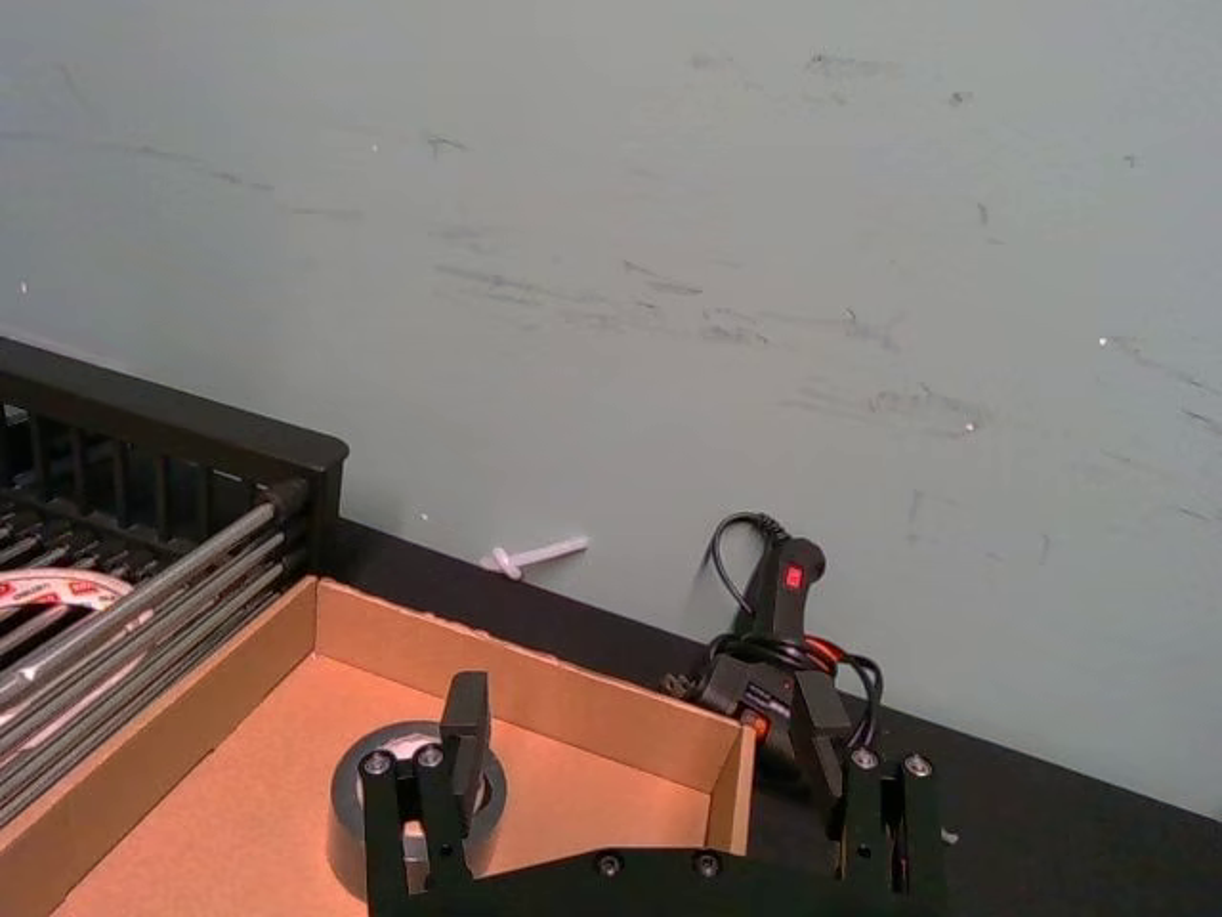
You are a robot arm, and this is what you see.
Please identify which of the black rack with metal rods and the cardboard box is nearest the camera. the cardboard box
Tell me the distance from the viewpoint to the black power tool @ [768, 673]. 32.6 centimetres
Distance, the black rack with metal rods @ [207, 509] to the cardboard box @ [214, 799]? 13.5 centimetres
